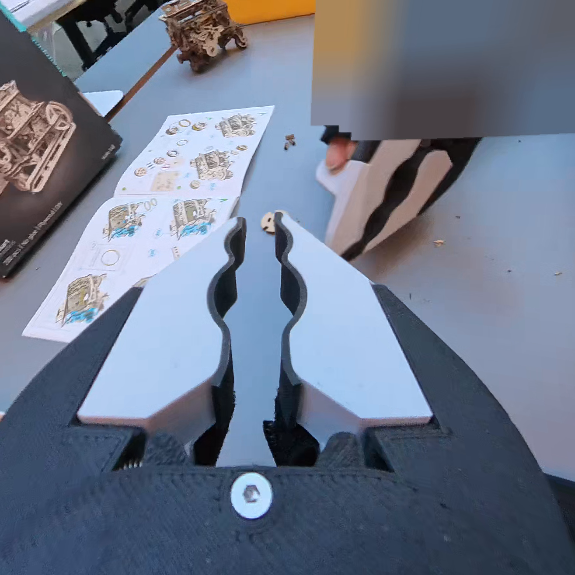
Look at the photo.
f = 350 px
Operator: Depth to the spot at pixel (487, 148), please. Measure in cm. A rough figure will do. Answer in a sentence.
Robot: The spot at pixel (487, 148) is at a depth of 29 cm.
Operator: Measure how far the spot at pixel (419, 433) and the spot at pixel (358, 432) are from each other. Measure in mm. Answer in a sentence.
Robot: The straight-line distance between the spot at pixel (419, 433) and the spot at pixel (358, 432) is 10 mm.
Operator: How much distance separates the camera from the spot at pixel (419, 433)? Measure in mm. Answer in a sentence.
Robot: Along the camera's viewing axis, the spot at pixel (419, 433) is 67 mm out.
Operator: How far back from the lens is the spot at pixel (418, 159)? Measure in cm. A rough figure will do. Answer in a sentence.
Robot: In this image, the depth of the spot at pixel (418, 159) is roughly 21 cm.
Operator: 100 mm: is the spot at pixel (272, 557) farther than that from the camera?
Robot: no
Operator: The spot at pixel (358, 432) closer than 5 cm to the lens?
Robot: no
